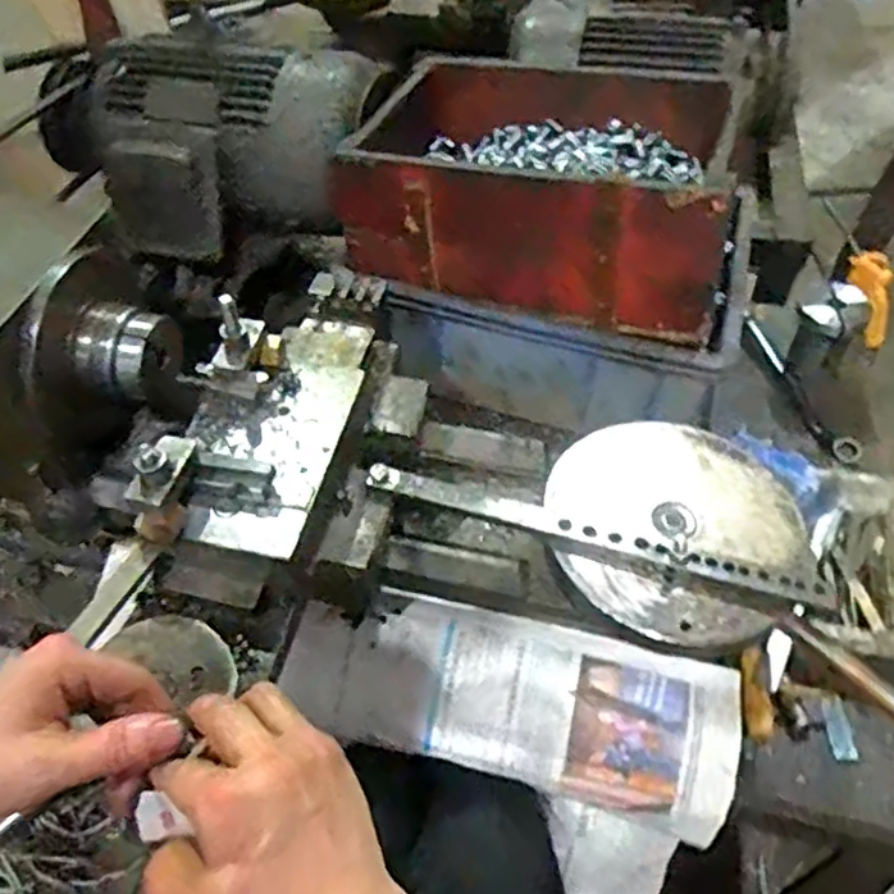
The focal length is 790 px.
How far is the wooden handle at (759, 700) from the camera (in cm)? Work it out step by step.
Endpoints: (749, 646), (763, 742)
True span ≈ 7.2 cm
Apparent span = √((763 - 749)² + (742 - 646)²) = 97 px
Distance = focal length × true span / apparent span = 790 × 7.2 / 97 = 58.6 cm
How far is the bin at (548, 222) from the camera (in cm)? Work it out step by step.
Endpoints: (331, 199), (730, 199)
True span ≈ 41.3 cm
Apparent span = 730 - 331 = 399 px
Distance = focal length × true span / apparent span = 790 × 41.3 / 399 = 81.8 cm
